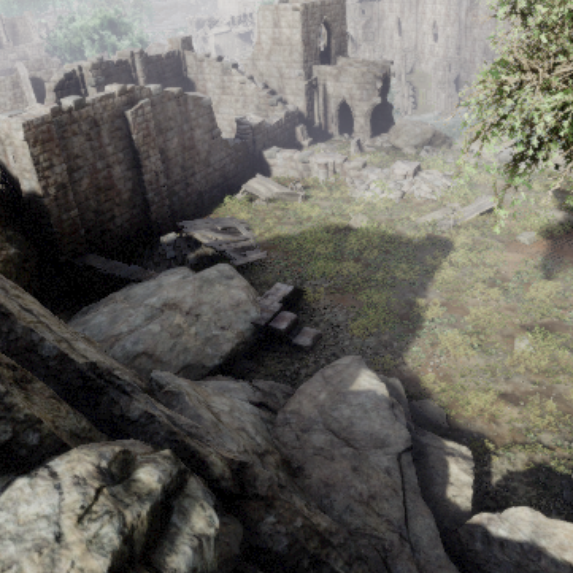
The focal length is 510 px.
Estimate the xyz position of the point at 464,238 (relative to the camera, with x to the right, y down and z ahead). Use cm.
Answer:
(740, -212, 2123)

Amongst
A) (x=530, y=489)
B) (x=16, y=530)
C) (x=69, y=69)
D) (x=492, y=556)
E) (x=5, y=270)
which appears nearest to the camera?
(x=16, y=530)

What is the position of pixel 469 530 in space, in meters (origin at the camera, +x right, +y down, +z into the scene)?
(3.07, 4.02, 9.26)

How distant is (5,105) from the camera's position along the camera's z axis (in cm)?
4307

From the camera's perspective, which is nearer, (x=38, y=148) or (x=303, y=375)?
(x=303, y=375)

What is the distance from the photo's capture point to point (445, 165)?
27688mm

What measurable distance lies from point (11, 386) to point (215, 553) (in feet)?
10.5

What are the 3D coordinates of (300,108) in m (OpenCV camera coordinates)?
(1.10, -14.18, 38.52)

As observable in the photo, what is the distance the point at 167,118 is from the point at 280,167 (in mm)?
8698

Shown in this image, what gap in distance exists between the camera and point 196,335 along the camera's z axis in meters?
16.0

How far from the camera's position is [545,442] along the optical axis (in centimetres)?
1244

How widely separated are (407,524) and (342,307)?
31.0ft

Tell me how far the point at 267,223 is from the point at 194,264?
4.97 metres

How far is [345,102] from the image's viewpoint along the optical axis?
40667mm

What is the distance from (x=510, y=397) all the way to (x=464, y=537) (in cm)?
542

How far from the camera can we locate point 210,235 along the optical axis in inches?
871

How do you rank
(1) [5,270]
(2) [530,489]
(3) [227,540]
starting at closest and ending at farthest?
(3) [227,540] → (2) [530,489] → (1) [5,270]

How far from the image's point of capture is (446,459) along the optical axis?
1101 cm

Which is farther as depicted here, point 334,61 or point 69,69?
point 334,61

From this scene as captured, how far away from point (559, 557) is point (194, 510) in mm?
6194

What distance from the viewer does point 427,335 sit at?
635 inches

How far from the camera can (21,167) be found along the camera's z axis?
1901 cm

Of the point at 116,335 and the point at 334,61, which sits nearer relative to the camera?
the point at 116,335
